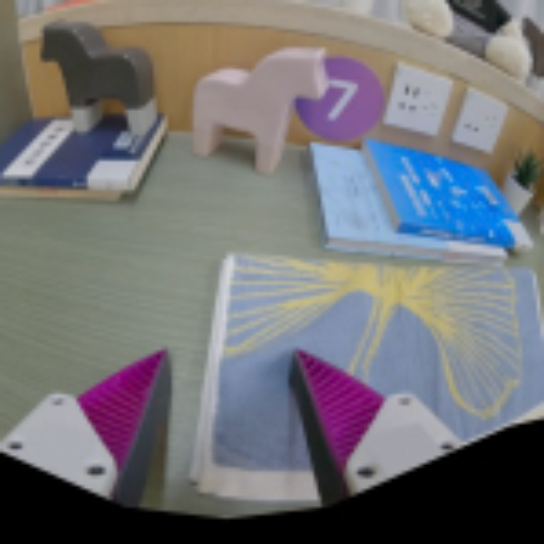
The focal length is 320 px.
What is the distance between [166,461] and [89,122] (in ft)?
1.241

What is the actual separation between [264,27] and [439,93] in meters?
0.242

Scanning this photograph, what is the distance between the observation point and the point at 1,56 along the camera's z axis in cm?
22.8

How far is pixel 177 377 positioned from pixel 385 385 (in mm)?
140

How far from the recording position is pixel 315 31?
0.290 metres

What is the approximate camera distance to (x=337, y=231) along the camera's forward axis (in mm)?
288

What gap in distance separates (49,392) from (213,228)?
20.2 centimetres

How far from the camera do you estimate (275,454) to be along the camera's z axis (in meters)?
0.163

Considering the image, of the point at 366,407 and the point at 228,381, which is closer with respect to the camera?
the point at 366,407

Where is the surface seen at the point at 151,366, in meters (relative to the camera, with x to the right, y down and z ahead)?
(-0.053, 0.045, 0.134)

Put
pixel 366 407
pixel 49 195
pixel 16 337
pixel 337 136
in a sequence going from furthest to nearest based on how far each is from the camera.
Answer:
pixel 337 136 > pixel 49 195 > pixel 16 337 > pixel 366 407

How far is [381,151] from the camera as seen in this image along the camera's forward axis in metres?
0.379

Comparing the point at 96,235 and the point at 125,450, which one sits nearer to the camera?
the point at 125,450

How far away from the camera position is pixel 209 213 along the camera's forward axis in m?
0.303

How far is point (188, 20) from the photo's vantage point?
0.277 m

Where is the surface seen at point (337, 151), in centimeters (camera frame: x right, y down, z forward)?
(8.8, -15.1, 38.6)

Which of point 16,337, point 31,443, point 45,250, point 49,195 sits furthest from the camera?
point 49,195

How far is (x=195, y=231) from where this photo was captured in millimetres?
284

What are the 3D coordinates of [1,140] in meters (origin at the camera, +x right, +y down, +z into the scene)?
(-0.374, -0.173, 0.296)

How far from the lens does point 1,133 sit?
291 millimetres

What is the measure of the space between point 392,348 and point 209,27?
378 mm

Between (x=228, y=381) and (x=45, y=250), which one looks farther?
(x=45, y=250)

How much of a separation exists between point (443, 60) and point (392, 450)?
431 millimetres
